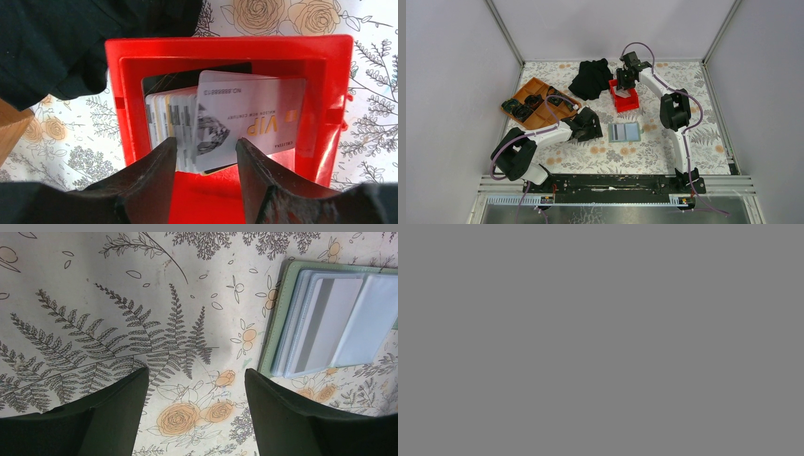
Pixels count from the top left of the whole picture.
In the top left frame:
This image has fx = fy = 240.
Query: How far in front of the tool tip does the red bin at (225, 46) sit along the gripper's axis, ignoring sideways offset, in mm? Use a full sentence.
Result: Along where the gripper points, the separation between its tips and the red bin at (225, 46) is 13 mm.
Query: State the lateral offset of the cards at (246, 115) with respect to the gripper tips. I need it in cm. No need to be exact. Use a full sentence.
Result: For the fingers to line up with the cards at (246, 115), the hand should shift 2 cm right.
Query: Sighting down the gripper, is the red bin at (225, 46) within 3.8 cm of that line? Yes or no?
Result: no
